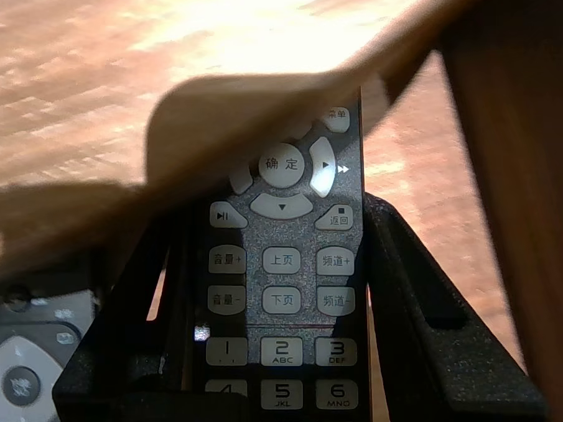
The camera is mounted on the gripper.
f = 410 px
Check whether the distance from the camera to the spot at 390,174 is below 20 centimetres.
yes

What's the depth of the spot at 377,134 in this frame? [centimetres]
15.9 centimetres, roughly.

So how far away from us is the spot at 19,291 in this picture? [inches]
I'd estimate 5.3 inches.

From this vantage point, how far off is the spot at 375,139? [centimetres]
Somewhere near 15.9 centimetres.

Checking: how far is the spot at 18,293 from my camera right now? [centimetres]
About 13.4 centimetres.

